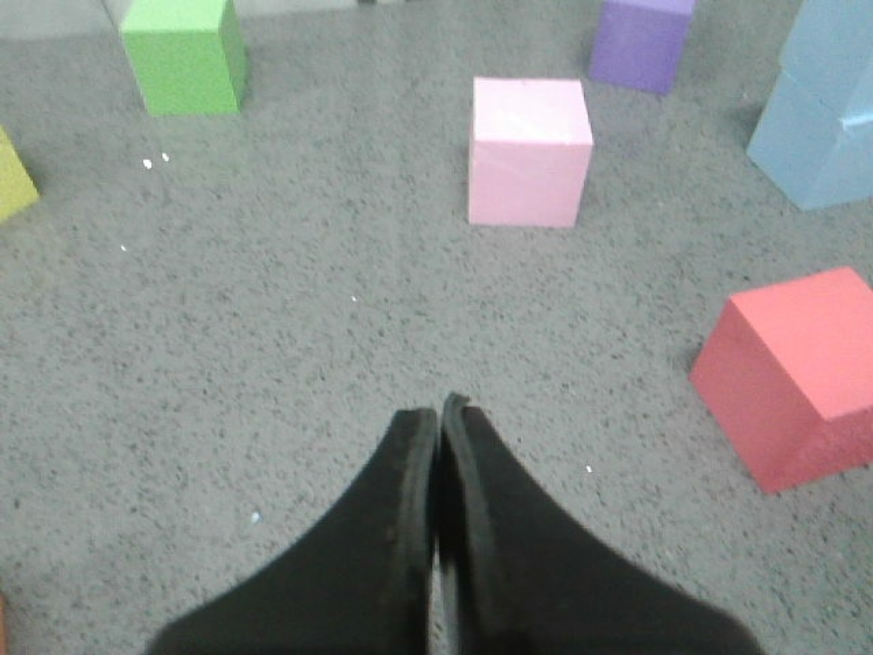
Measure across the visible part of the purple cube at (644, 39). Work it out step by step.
Actual span ≈ 5.9 cm
Edge pixels: (597, 29), (682, 48)
Span in the image = √((682 - 597)² + (48 - 29)²) = 87 px
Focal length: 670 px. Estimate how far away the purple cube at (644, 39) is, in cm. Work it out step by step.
Depth = focal length × actual span / span in the image = 670 × 5.9 / 87 = 45.4 cm
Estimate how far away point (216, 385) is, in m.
0.318
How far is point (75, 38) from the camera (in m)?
0.530
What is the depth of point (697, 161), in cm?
43.5
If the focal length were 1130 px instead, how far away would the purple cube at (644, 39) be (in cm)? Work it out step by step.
Depth = focal length × actual span / span in the image = 1130 × 5.9 / 87 = 76.6 cm
